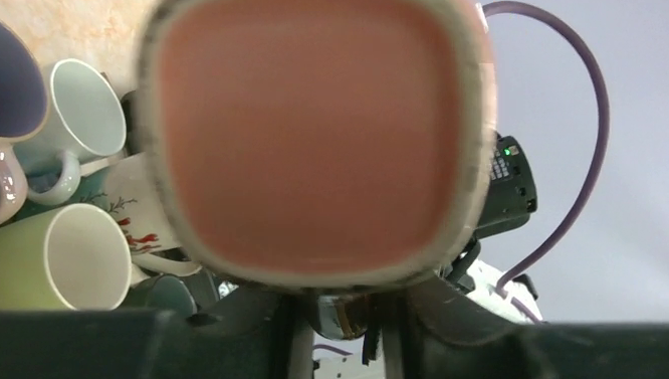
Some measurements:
Judging from the image, how far is the spot at pixel (287, 117) from the spot at pixel (403, 8)? (in centimetres)
Answer:
2.6 centimetres
How far apart, point to point, are the spot at pixel (344, 40) and the spot at pixel (277, 226)? (in centimetres)
Answer:
3.4 centimetres
How far is the spot at pixel (158, 91) from where the picture was taken? (in centimetres)
Answer:
7.3 centimetres
How far does the spot at pixel (4, 207) sit from the spot at pixel (545, 227)? (in centimetres)
Answer:
85.8 centimetres
